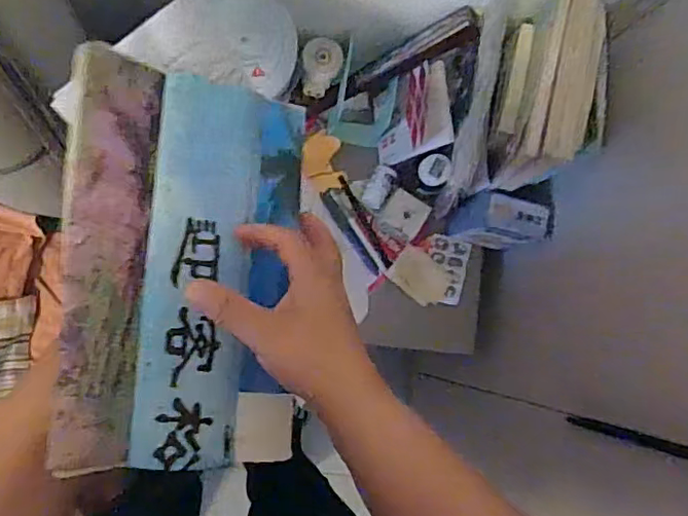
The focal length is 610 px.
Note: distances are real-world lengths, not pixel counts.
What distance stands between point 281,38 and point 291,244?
1.194 ft

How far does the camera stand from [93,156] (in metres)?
0.348

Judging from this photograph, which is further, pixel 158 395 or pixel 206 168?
pixel 206 168

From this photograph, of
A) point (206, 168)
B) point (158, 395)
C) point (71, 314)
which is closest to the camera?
point (71, 314)

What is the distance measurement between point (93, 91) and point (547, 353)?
0.635m

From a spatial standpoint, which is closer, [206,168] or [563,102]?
[206,168]

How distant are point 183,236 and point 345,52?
1.634 ft

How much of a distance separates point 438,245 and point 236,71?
1.608 feet

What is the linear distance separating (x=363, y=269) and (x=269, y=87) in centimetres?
30.5

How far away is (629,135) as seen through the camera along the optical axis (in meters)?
0.695

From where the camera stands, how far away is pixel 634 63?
690 mm

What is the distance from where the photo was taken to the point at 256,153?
431 millimetres

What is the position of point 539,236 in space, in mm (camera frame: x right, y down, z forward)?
(241, -26, 815)

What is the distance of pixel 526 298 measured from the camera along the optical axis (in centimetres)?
83.2

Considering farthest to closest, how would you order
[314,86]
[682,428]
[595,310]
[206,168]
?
1. [314,86]
2. [595,310]
3. [682,428]
4. [206,168]

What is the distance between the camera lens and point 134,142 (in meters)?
0.375

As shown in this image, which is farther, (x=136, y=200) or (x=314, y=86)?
(x=314, y=86)

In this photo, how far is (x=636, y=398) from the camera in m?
0.681

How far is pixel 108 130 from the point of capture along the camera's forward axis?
0.360 m

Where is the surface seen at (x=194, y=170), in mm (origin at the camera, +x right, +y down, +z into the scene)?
(-102, -60, 404)

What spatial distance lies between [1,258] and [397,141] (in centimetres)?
53.2

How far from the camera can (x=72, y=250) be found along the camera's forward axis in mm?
331

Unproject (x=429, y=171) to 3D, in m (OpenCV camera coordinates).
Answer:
(0.108, -0.114, 0.827)
